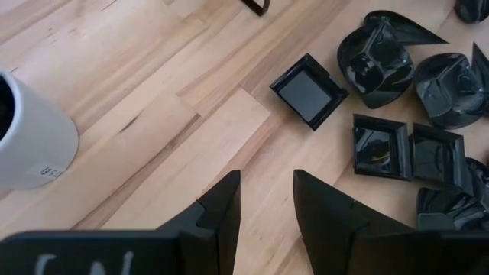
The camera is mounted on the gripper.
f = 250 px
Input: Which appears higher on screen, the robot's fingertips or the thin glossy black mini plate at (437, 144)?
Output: The thin glossy black mini plate at (437, 144) is higher in the picture.
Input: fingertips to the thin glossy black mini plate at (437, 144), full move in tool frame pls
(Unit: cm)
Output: The gripper should go 20 cm right, 4 cm down and 15 cm forward.
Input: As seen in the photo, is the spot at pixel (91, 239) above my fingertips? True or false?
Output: False.
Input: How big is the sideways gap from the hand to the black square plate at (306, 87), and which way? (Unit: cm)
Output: I'd say 5 cm right.
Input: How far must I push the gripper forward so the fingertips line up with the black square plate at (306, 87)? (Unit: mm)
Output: The black square plate at (306, 87): 163 mm.
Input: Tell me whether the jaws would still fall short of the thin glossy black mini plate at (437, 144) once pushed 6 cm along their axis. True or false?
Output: True.
